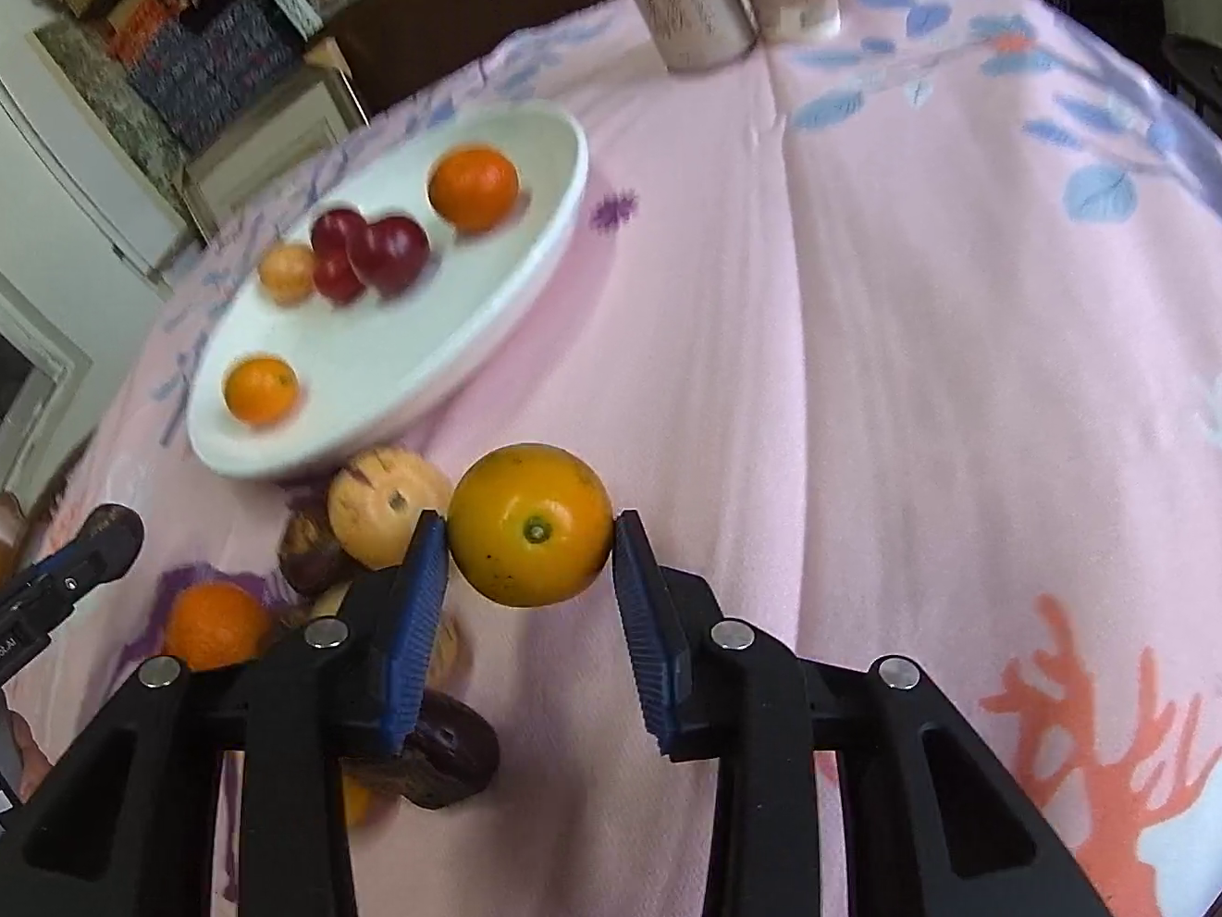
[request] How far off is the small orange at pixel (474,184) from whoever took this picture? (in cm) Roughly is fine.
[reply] 26 centimetres or so.
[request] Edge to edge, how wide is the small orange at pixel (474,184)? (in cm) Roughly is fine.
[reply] roughly 4 centimetres
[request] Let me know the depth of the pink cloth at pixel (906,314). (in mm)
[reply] Roughly 139 millimetres from the viewpoint.
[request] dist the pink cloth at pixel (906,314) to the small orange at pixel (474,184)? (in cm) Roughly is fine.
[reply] ~20 centimetres
